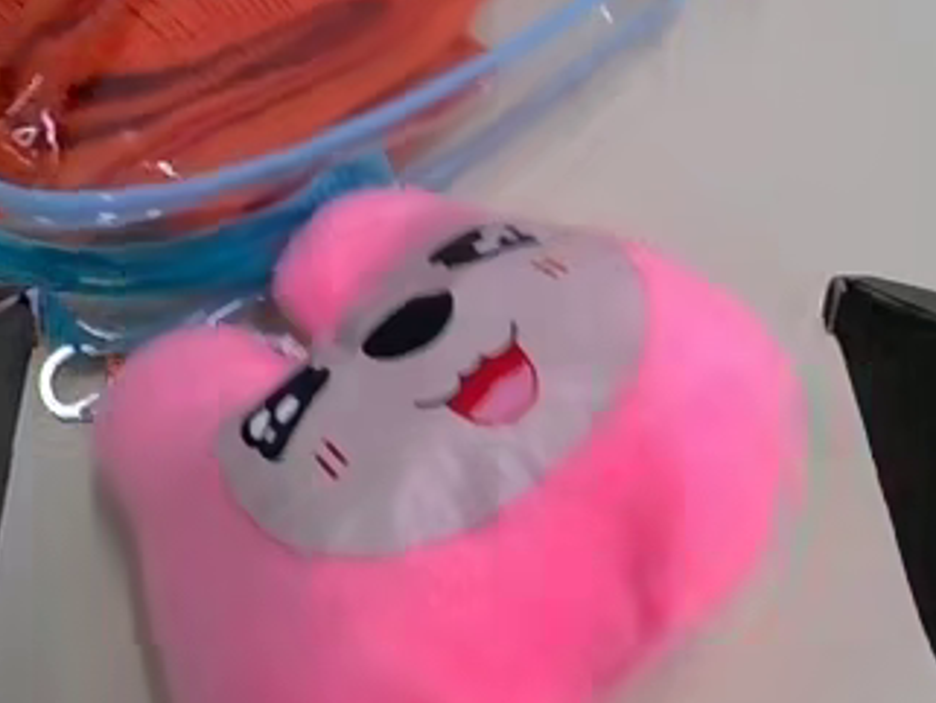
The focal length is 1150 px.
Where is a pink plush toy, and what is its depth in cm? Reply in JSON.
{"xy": [427, 532], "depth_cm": 13.6}
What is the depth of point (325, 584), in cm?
13.6
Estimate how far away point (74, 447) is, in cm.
20.7
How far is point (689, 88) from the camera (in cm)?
25.7
